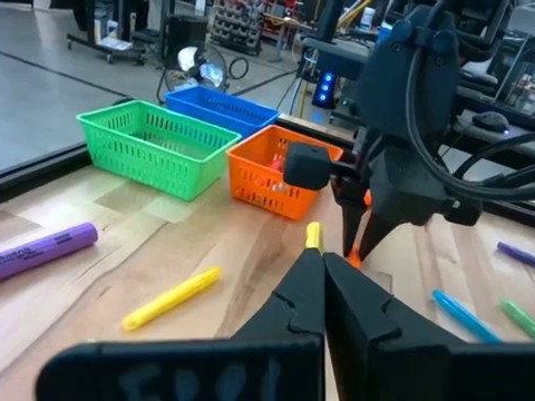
- If a visual-servo error is the blue marker at 466,319's pixel position minus the yellow marker at 196,283's, does the x part of that error point left or right?
- right
- Mirror the photo across its vertical centre line. From the yellow marker at 196,283, which way is the blue marker at 466,319 now, left or right?
- left
